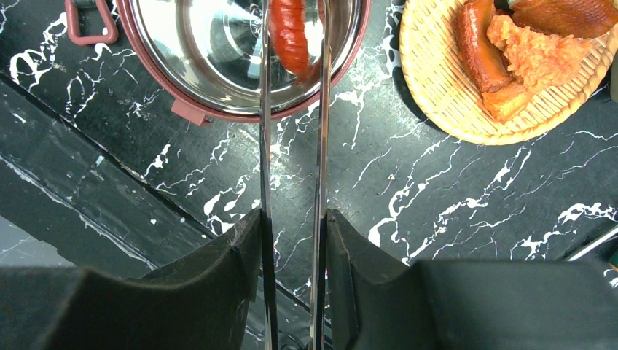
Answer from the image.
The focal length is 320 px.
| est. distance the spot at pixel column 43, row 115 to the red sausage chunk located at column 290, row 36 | 28 cm |
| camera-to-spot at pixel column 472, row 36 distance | 24 cm |
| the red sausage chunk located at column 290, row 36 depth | 15 cm |
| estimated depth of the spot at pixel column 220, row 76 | 27 cm |
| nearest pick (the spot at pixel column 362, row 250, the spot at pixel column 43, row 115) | the spot at pixel column 362, row 250 |
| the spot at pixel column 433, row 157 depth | 30 cm |
